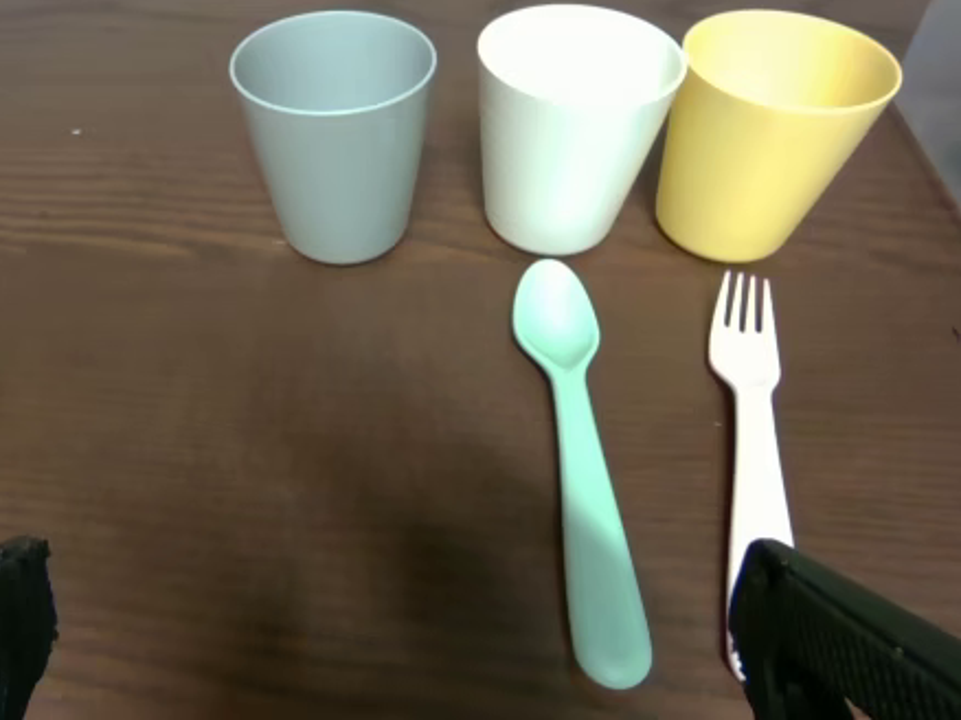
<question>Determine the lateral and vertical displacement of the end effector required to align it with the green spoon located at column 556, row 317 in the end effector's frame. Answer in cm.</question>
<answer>6.9cm right, then 4.8cm down</answer>
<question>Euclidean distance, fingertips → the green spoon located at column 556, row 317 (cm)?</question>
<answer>20.2cm</answer>
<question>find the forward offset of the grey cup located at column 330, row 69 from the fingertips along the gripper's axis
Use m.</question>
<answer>0.248m</answer>
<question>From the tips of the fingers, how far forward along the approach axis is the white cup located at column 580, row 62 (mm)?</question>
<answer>253mm</answer>
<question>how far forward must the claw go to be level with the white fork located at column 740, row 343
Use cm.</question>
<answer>17.5cm</answer>
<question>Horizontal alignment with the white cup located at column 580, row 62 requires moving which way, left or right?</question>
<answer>Right</answer>
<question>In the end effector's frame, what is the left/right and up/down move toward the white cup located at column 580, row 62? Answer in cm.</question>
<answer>8.5cm right, then 4.0cm up</answer>
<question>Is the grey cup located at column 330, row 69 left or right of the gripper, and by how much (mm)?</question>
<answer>22mm left</answer>
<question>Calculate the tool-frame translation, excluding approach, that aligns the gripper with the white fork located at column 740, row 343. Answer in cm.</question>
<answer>14.0cm right, then 5.6cm down</answer>
